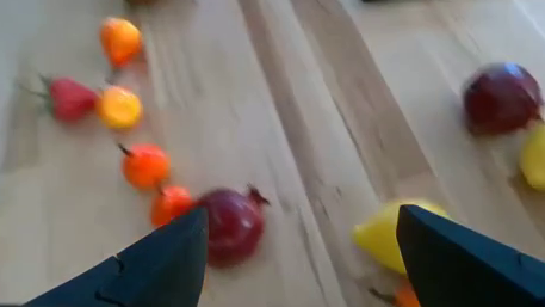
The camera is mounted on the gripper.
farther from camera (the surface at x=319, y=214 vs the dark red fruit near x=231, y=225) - the surface at x=319, y=214
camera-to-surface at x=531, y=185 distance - 10.2 inches
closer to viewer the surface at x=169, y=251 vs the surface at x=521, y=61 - the surface at x=169, y=251
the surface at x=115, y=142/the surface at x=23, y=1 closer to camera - the surface at x=115, y=142
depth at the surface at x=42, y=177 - 11.3 inches
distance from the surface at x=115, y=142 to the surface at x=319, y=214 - 6.4 inches
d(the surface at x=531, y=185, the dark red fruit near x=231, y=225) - 8.0 inches
